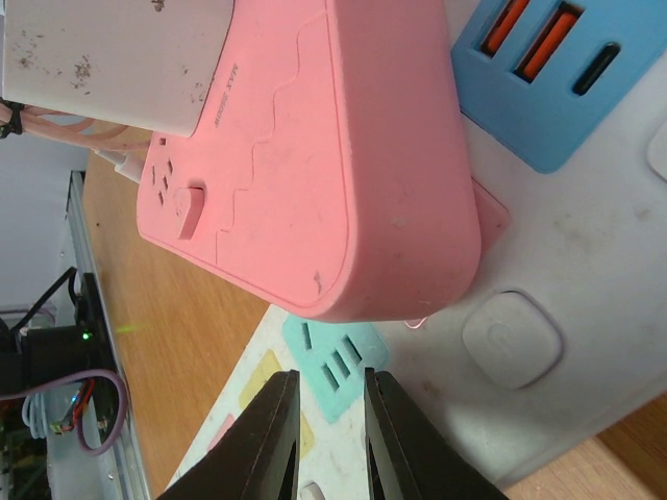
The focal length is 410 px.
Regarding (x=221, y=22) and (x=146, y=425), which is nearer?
(x=221, y=22)

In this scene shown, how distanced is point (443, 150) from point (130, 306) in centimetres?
37.8

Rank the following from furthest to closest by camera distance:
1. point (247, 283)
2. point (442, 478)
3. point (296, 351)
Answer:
point (296, 351)
point (247, 283)
point (442, 478)

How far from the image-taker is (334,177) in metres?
0.062

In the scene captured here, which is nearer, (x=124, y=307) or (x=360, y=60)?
(x=360, y=60)

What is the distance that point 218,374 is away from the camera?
23.5cm

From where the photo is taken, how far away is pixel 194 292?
263 millimetres

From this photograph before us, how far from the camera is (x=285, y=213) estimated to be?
0.240 feet

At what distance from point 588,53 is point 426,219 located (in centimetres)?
3.6

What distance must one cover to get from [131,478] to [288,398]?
0.379 m

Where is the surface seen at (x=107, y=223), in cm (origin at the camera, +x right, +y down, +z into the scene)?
(-24.7, -2.6, 45.1)

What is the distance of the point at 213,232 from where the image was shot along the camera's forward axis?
0.326 ft

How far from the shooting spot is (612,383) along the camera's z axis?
2.40 inches

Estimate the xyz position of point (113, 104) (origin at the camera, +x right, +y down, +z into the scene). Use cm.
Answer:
(-5.2, -3.4, 9.7)

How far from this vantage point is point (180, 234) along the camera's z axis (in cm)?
11.0

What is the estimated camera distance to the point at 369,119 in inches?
2.48

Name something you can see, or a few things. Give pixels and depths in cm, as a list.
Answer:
- plug (354, 156): 6.0 cm
